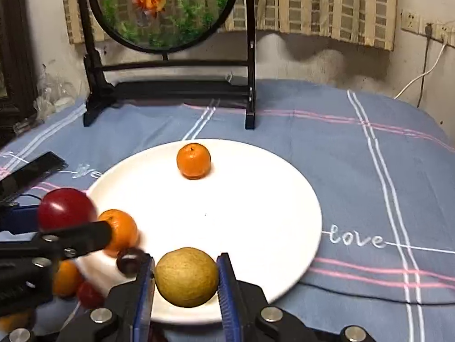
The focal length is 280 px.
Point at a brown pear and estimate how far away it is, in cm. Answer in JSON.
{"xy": [186, 277], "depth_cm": 10.2}
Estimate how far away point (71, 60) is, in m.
1.33
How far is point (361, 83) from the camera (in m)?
0.91
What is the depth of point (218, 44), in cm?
103.6
